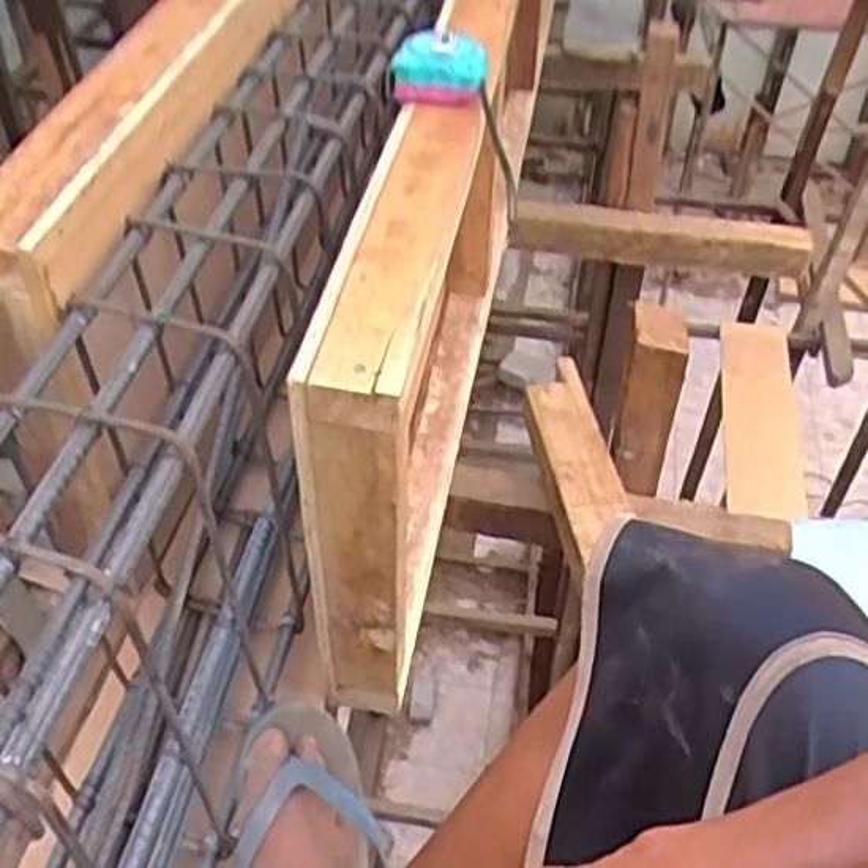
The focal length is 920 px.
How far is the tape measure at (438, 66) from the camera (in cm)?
84.1
